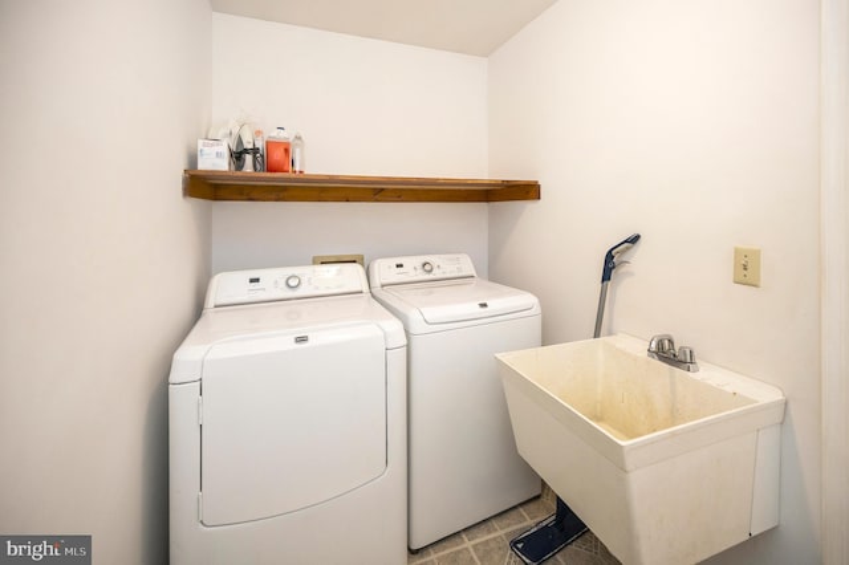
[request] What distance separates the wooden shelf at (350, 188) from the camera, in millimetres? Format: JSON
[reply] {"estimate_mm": 2061}
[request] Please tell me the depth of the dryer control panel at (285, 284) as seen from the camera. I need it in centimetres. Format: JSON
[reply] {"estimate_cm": 175.2}
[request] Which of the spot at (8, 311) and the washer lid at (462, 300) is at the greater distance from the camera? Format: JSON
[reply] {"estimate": "washer lid at (462, 300)"}
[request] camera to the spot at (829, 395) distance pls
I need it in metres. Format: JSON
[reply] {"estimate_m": 1.051}
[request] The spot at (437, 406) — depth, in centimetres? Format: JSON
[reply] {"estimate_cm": 155.6}
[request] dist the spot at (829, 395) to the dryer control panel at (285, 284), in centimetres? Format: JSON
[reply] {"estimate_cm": 166.0}
